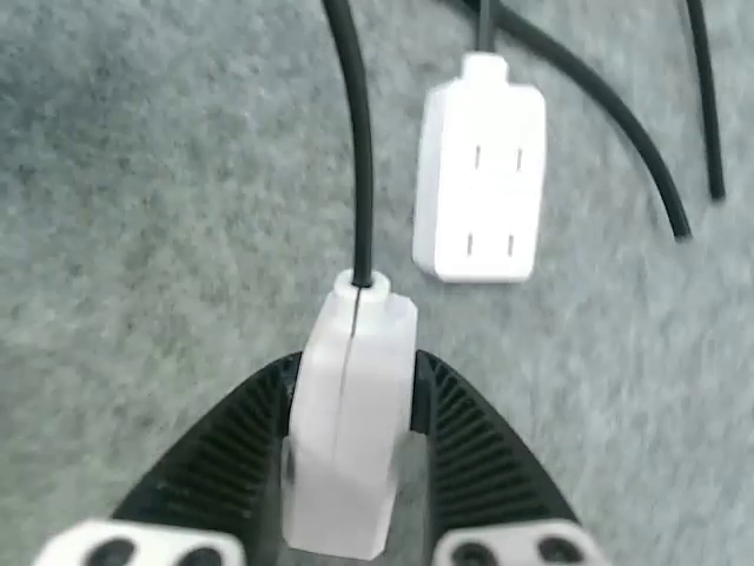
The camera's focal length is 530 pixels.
Operator: Would a 1.8 cm slot accommodate the white double outlet socket widthwise?
Robot: no
Operator: Work out which of the white double outlet socket and the white plug is closer to the camera. Answer in a sentence.
Robot: Looking at the white double outlet socket and the white plug, the camera sits closer to the white plug.
Operator: How long is the white double outlet socket, as best you can tell? Answer in cm. Answer in a sentence.
Robot: Measured along its longest side, the white double outlet socket is about 5.9 cm.
